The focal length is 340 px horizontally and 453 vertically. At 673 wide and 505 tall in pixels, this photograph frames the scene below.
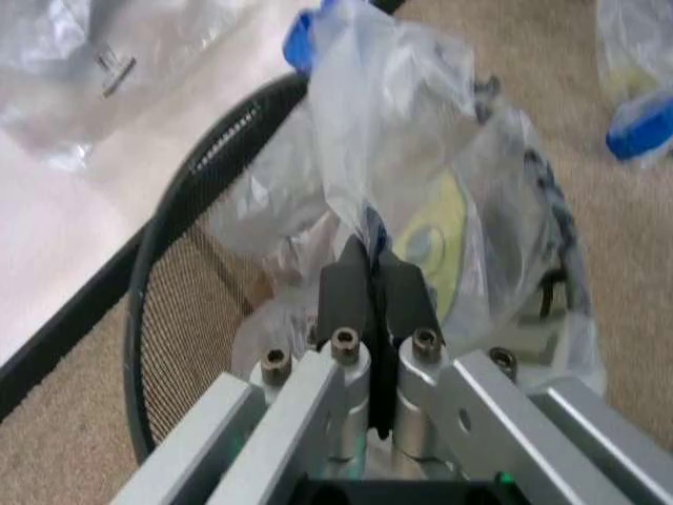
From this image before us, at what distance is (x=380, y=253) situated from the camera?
0.420ft

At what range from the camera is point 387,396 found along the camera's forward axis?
0.099 m

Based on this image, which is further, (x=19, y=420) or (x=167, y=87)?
(x=19, y=420)

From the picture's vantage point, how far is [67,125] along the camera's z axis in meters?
0.294

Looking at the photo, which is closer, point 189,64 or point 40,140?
point 40,140

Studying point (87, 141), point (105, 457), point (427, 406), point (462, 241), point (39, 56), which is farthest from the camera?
point (105, 457)

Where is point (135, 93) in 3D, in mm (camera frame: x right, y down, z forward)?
(-186, -113, 315)

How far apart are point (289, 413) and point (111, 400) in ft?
1.539

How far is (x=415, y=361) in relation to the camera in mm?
89

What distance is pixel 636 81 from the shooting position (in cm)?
44.6

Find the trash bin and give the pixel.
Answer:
[168,316]

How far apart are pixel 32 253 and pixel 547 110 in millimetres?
702

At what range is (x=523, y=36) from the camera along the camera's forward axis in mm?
595

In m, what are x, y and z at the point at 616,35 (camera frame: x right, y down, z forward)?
(0.370, -0.217, 0.448)

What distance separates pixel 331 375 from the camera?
0.077 metres

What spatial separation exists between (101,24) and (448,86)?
0.281m

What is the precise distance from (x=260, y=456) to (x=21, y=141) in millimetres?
342

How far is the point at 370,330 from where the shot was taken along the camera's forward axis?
100 mm
